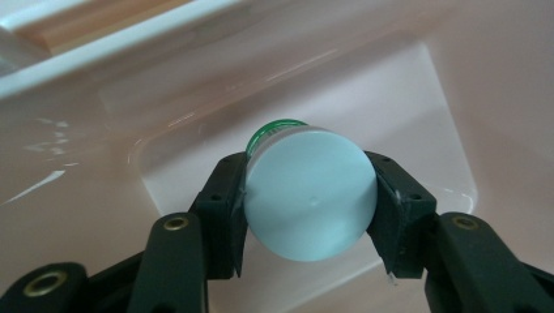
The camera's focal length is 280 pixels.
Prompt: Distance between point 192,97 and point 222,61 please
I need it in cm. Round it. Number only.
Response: 3

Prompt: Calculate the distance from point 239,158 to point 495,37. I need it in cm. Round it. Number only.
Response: 15

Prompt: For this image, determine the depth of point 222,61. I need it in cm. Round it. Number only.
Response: 17

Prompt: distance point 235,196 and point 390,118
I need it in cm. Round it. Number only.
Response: 15

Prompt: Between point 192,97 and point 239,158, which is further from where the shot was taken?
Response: point 192,97

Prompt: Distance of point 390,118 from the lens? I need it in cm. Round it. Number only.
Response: 19

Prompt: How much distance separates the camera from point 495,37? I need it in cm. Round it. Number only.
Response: 15

